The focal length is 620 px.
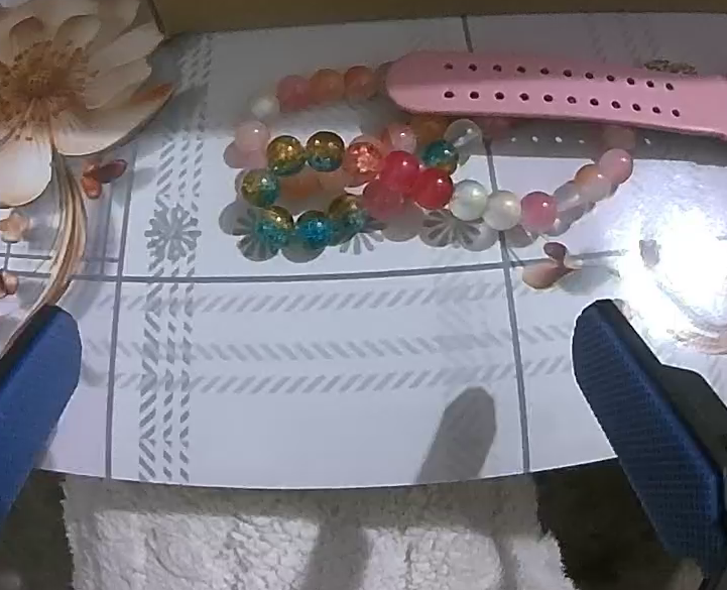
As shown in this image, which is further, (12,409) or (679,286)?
(679,286)

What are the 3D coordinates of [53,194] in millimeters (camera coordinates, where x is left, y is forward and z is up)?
(88, 158, 25)

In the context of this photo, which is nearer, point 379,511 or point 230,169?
point 379,511

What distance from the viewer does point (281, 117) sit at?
0.164 m

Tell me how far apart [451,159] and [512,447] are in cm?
7.4

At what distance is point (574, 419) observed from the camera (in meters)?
0.144

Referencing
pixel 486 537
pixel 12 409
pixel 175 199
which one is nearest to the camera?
pixel 12 409

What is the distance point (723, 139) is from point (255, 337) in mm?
140

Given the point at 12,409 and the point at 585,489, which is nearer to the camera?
the point at 12,409

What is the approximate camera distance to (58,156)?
0.162m

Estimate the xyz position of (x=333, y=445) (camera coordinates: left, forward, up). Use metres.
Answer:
(0.007, 0.143, -0.036)

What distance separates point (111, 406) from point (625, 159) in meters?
0.148

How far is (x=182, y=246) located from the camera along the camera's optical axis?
156 mm

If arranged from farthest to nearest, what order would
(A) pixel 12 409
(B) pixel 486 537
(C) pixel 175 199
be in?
(C) pixel 175 199, (B) pixel 486 537, (A) pixel 12 409

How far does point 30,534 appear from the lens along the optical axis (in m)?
0.140

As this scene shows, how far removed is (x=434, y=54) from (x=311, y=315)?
0.076 metres

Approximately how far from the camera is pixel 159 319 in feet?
0.495

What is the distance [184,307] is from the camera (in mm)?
152

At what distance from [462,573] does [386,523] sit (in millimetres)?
22

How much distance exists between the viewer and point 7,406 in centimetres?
8.2

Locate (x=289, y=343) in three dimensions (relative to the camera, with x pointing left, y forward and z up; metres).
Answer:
(0.018, 0.150, -0.012)

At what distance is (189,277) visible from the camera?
15.4 cm

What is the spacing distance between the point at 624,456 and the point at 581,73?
108 millimetres
